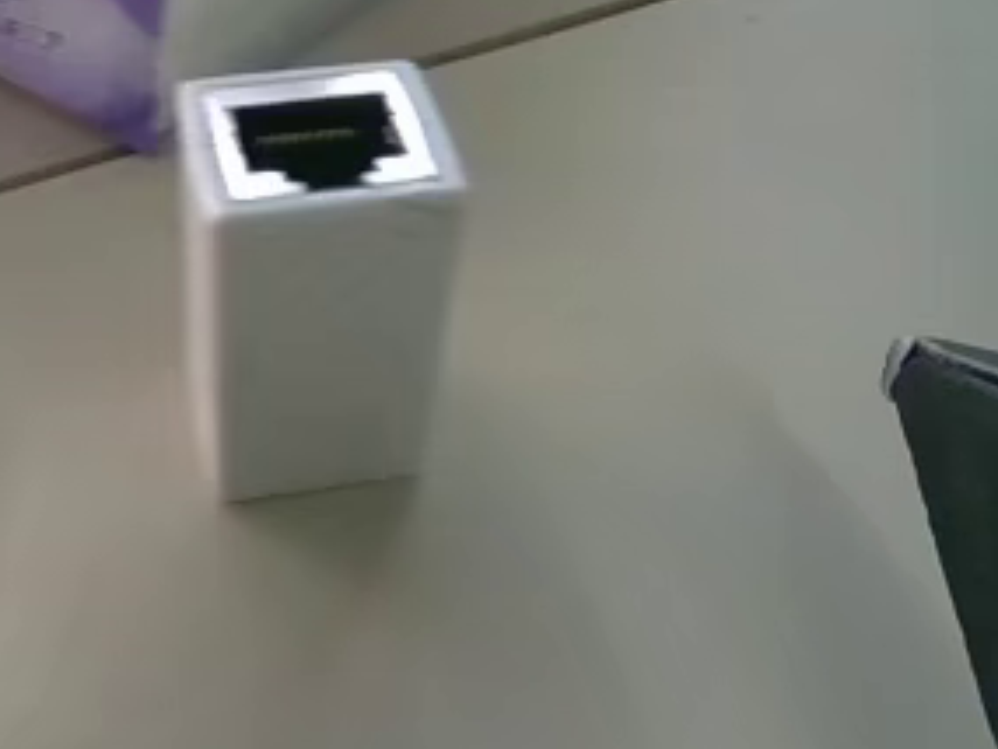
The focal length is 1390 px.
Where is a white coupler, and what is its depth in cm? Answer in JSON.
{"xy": [320, 278], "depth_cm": 11.1}
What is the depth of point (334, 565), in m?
0.120
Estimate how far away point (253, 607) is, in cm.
11.6
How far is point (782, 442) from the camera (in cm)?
13.0
